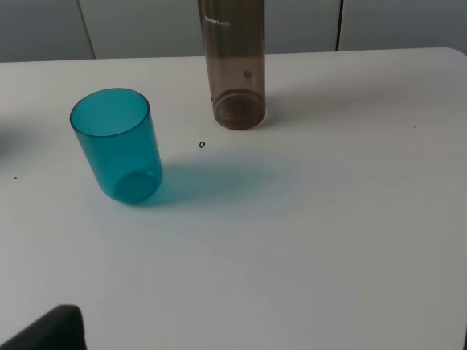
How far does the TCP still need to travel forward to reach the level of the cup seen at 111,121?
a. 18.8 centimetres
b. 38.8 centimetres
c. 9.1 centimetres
b
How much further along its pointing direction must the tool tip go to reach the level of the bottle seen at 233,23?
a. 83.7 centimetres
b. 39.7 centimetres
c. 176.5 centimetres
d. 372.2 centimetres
b
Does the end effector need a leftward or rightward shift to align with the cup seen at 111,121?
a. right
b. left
b
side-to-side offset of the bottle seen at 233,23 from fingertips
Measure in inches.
0.6 inches left.
